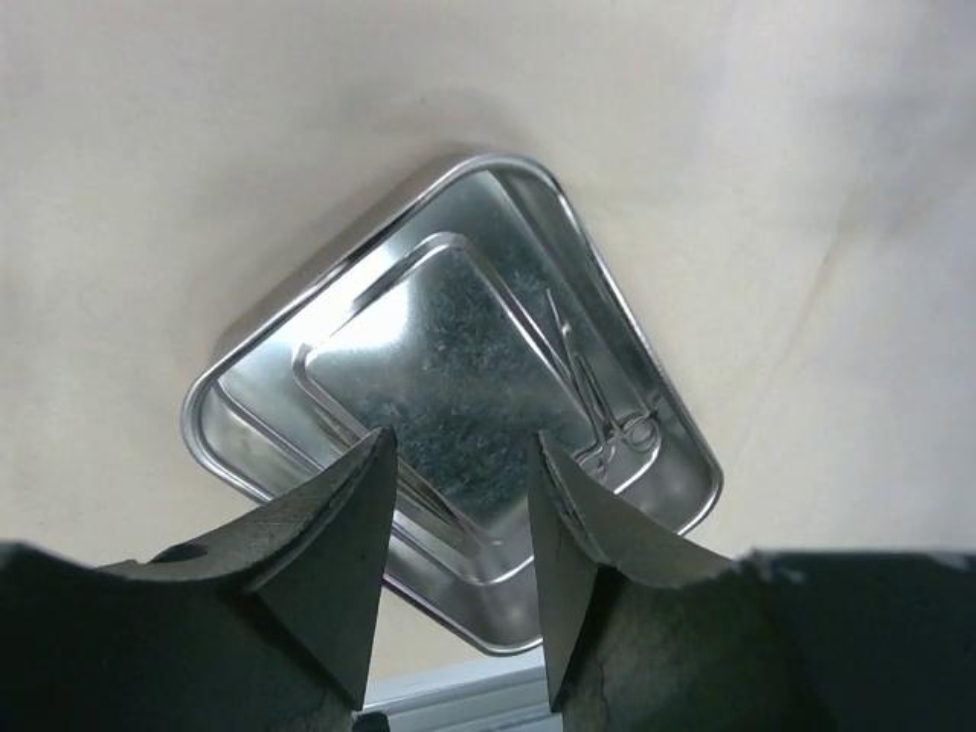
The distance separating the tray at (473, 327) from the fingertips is 128 millimetres.
